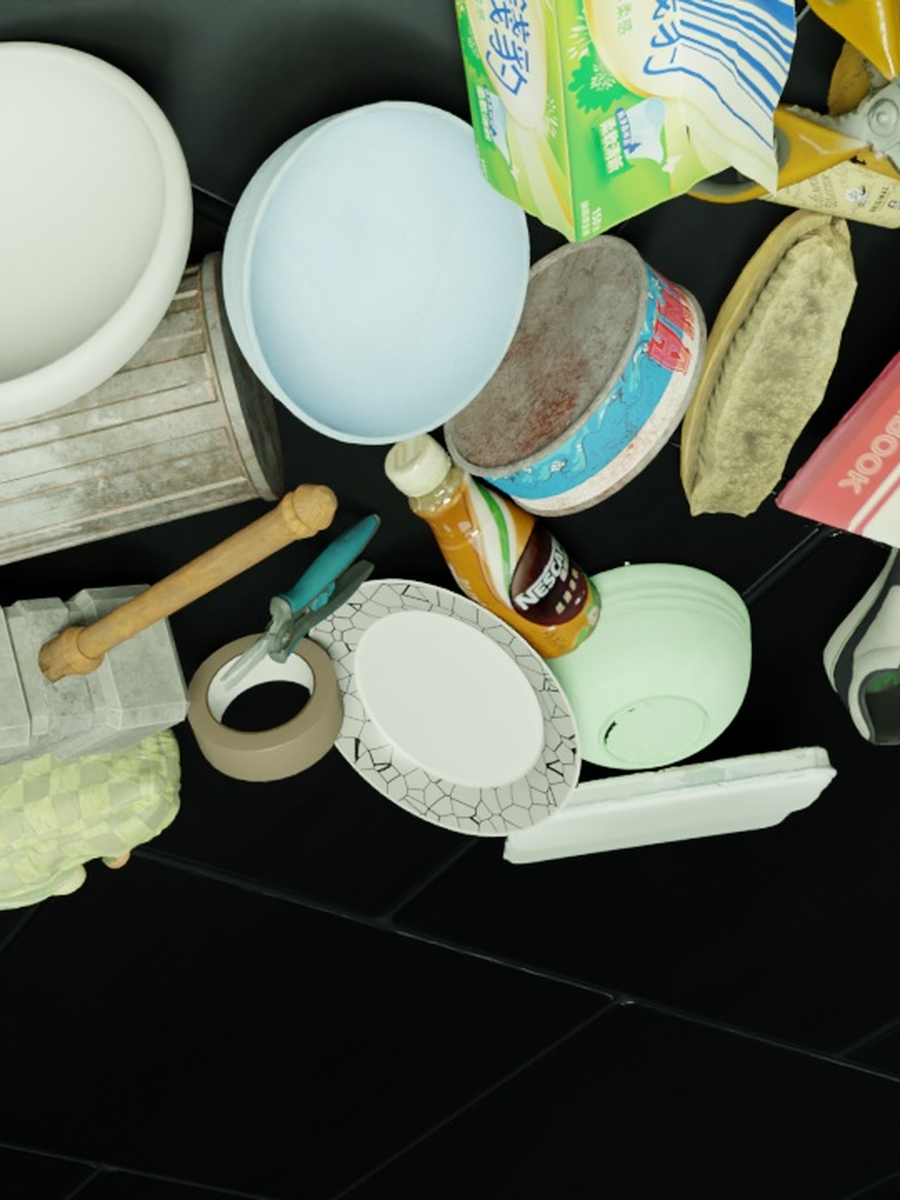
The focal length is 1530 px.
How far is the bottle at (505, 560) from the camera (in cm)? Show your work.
Opposite edges: (391, 447), (584, 639)
Actual size ≈ 15.4 cm
Apparent size = √((584 - 391)² + (639 - 447)²) = 272 px
Depth = focal length · actual size / apparent size = 1530 · 15.4 / 272 = 86.6 cm
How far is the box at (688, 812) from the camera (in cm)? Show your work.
Opposite edges: (513, 832), (826, 786)
Actual size ≈ 21.4 cm
Apparent size = √((826 - 513)² + (832 - 786)²) = 316 px
Depth = focal length · actual size / apparent size = 1530 · 21.4 / 316 = 103.6 cm
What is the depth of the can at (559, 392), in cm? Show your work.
Opposite edges: (647, 262), (515, 502)
Actual size ≈ 13.2 cm
Apparent size = √((647 - 515)² + (502 - 262)²) = 274 px
Depth = focal length · actual size / apparent size = 1530 · 13.2 / 274 = 73.7 cm
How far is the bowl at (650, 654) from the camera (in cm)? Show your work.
Opposite edges: (650, 564), (650, 769)
Actual size ≈ 12.8 cm
Apparent size = 769 - 564 = 205 px
Depth = focal length · actual size / apparent size = 1530 · 12.8 / 205 = 95.5 cm
